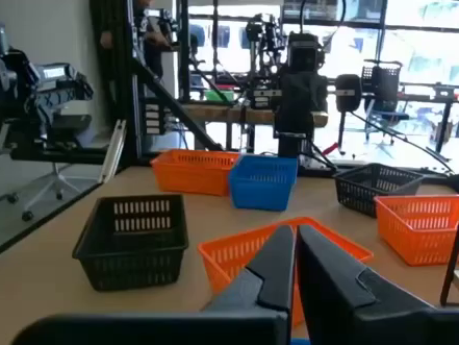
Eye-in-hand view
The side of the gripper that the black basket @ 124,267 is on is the left.
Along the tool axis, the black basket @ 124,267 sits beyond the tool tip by 21.7 cm.
